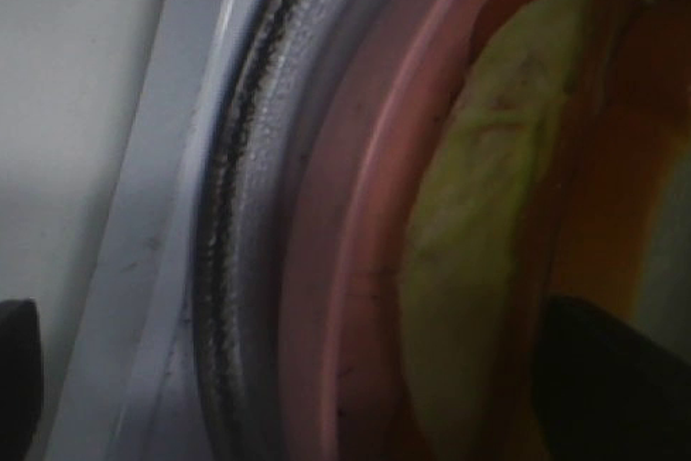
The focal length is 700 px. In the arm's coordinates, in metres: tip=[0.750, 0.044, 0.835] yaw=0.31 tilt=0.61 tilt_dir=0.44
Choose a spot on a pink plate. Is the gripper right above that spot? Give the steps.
Pink plate: at (334, 277)
Going straight down, the gripper lands at: (196, 279)
Error right in the image ≈ 0.011 m
Error up in the image ≈ 0.009 m
Image right, in the arm's axes = (cos(yaw), sin(yaw)) = (cos(0.31), sin(0.31)) = (0.952, 0.305)
Image up, in the arm's axes = (-sin(yaw), cos(yaw)) = (-0.305, 0.952)
Move = error right × image right + error up × image up = 0.011 × (0.952, 0.305) + 0.009 × (-0.305, 0.952) = (0.008, 0.012) m
Target = tip + move = (0.750, 0.044) + (0.008, 0.012) = (0.758, 0.056) m
Length of the move = √(0.008² + 0.012²) = 0.014 m
Lined up (within 0.02 m)? 0.014 < 0.02, so yes
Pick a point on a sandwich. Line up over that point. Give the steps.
Sandwich: at (481, 180)
Going straight down, the gripper lands at: (196, 279)
Error right in the image ≈ 0.063 m
Error up in the image ≈ 0.016 m
Image right, in the arm's axes = (cos(yaw), sin(yaw)) = (cos(0.31), sin(0.31)) = (0.952, 0.305)
Image up, in the arm's axes = (-sin(yaw), cos(yaw)) = (-0.305, 0.952)
Move = error right × image right + error up × image up = 0.063 × (0.952, 0.305) + 0.016 × (-0.305, 0.952) = (0.055, 0.034) m
Target = tip + move = (0.750, 0.044) + (0.055, 0.034) = (0.805, 0.078) m
Length of the move = √(0.055² + 0.034²) = 0.065 m
Already lined up (within 0.02 m)? 0.065 ≥ 0.02, so no
